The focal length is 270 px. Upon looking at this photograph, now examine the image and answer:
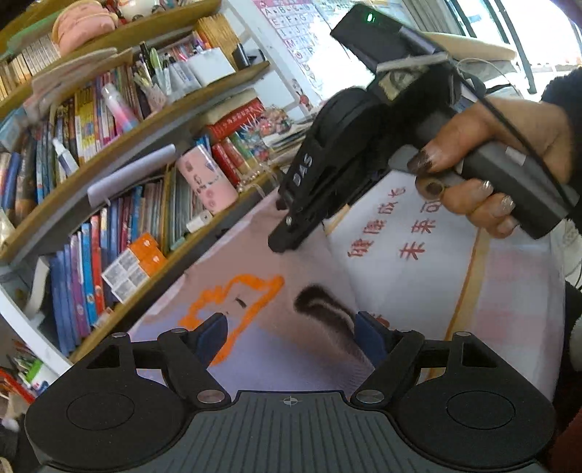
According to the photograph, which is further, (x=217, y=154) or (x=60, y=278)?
(x=217, y=154)

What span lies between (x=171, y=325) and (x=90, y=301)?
1.017 feet

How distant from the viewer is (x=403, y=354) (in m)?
0.079

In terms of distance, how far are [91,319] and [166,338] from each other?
601 millimetres

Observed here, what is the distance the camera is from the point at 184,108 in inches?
23.14

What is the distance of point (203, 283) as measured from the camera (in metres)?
0.429

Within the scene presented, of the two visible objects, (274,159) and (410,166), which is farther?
(274,159)

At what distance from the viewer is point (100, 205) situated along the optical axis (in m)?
0.522

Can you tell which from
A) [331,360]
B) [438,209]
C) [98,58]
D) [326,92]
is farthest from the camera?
[326,92]

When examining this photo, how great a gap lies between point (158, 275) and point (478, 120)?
605 mm

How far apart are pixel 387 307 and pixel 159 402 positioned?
0.618ft

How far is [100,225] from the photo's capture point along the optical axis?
0.520 metres

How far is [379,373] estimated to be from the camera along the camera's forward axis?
0.070m

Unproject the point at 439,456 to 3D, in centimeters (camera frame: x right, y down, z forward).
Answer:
(2.9, 4.1, 3.6)

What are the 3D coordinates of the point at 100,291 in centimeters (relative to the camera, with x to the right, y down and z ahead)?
(-43.8, 9.1, 50.9)

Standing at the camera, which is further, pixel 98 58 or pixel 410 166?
pixel 98 58

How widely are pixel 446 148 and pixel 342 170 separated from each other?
0.206 feet

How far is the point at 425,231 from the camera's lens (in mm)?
250

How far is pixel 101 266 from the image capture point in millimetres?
517

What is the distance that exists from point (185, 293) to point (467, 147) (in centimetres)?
44.5

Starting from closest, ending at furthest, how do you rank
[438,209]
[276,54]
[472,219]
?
[472,219], [438,209], [276,54]

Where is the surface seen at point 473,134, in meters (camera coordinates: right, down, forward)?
(0.097, -0.063, 0.112)

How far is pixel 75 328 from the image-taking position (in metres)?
0.468
